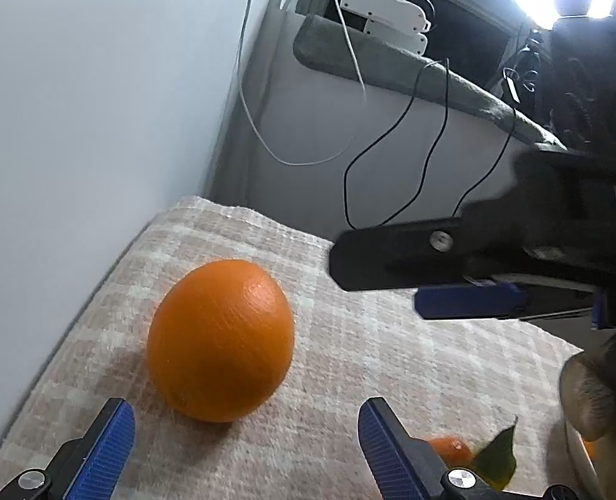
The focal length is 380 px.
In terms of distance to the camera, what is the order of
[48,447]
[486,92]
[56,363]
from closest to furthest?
[48,447], [56,363], [486,92]

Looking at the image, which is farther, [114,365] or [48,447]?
[114,365]

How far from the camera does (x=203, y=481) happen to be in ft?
0.429

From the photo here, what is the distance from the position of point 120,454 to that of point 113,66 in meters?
0.171

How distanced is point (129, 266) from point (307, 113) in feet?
1.304

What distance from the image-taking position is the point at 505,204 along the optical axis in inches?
2.82

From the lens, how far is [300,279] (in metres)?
0.271

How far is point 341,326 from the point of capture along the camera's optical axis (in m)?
0.246

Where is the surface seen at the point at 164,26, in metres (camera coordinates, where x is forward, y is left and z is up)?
(0.191, 0.080, 0.141)

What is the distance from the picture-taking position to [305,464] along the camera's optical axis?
0.156 meters

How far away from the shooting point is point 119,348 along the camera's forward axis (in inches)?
6.66

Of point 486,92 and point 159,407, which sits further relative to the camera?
point 486,92

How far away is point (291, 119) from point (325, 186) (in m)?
0.115

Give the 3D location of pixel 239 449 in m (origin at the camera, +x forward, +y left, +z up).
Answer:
(0.150, 0.029, -0.088)

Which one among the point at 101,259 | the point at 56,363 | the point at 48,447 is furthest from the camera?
the point at 101,259

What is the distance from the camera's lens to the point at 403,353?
24.7 cm

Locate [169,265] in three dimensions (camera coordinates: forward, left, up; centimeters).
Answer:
(23.4, 8.9, -0.9)

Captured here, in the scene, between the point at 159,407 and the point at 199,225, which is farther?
the point at 199,225

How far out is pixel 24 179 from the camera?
11.5 centimetres

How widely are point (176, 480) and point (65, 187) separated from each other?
0.141 metres

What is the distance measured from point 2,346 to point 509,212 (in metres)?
0.183

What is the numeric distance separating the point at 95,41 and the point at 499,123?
1.812 ft

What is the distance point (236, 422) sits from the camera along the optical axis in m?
0.161
